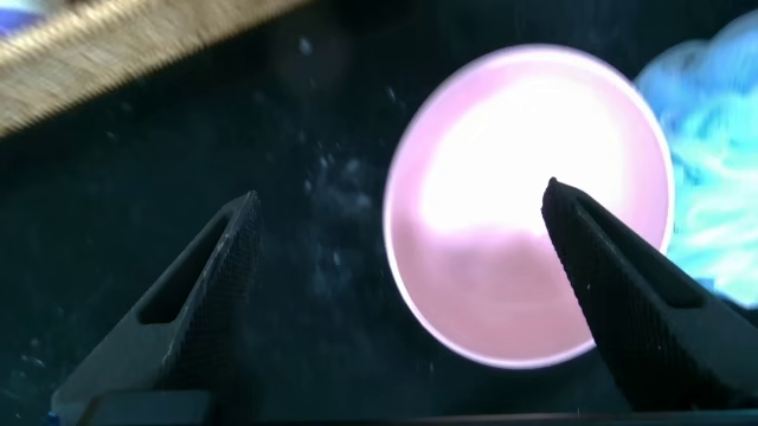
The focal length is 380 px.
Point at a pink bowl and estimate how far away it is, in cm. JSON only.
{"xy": [535, 117], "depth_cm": 21.0}
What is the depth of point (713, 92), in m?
0.193
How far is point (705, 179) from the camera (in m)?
0.188
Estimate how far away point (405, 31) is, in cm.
22.7
